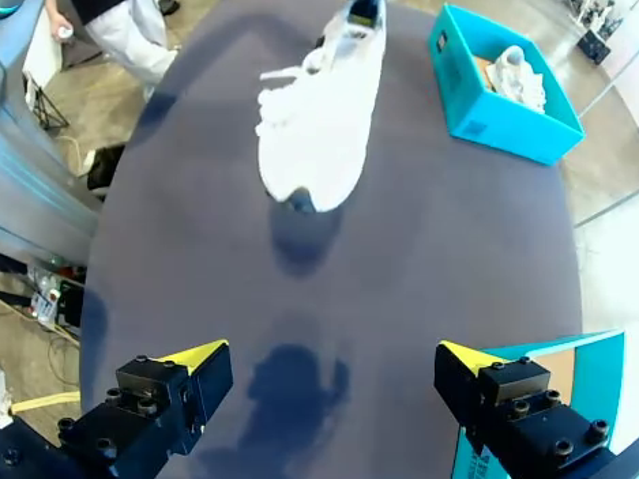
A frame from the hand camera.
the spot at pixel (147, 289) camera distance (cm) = 38.4
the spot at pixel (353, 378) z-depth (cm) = 36.8
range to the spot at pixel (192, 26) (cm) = 172.3
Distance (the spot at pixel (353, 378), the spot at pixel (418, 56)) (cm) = 72.6
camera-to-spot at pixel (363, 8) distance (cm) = 24.1
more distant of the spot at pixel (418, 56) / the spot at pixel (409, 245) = spot at pixel (418, 56)
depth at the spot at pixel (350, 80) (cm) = 25.0
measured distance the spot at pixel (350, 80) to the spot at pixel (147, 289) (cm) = 39.9
